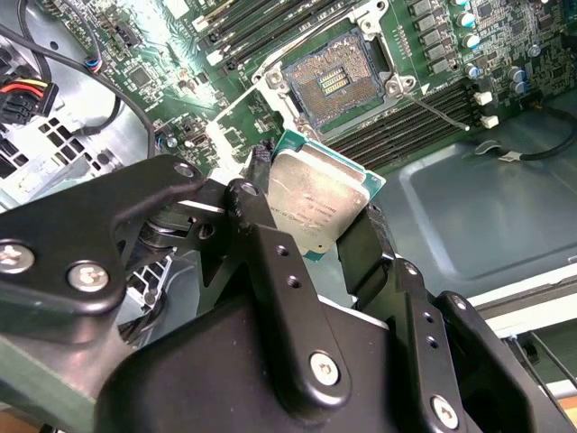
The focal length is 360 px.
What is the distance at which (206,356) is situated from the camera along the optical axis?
6.2 centimetres

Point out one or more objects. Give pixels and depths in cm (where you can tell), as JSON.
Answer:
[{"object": "cpu", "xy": [315, 202], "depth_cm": 15.0}, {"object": "thin wire locking lever", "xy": [441, 115]}]

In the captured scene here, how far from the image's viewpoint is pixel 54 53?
23.6 centimetres

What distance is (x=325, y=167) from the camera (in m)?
0.14

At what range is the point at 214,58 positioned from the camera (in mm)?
234

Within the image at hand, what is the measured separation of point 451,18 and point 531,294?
0.590 feet

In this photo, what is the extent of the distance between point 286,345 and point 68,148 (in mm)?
292

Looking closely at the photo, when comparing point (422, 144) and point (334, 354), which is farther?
point (422, 144)

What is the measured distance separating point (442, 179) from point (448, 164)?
0.02m

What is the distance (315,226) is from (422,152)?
0.17 meters

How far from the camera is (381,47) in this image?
0.790 feet

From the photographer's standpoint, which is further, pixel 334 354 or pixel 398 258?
pixel 398 258

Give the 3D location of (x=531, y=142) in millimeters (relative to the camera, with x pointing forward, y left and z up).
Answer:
(244, -169, 50)

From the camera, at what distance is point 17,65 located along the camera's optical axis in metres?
0.23

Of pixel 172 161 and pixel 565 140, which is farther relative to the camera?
pixel 565 140

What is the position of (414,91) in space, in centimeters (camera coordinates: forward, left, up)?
(26.1, -9.3, 9.0)

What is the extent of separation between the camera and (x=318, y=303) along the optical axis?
0.08 meters

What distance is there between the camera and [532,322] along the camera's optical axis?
0.586ft
